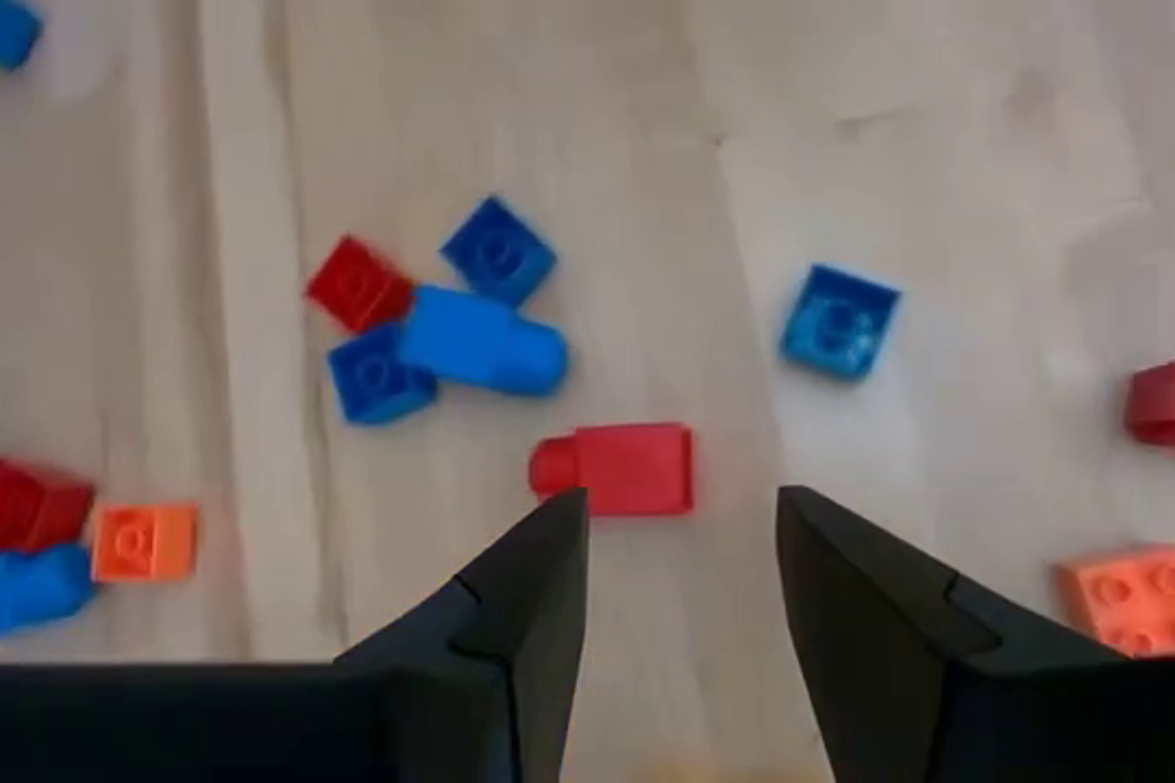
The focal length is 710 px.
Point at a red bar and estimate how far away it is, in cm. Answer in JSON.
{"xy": [616, 466], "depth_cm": 24.1}
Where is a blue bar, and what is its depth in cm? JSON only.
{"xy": [484, 344], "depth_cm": 26.0}
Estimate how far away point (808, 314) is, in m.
0.25
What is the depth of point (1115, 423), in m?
0.23
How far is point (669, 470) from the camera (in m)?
0.24
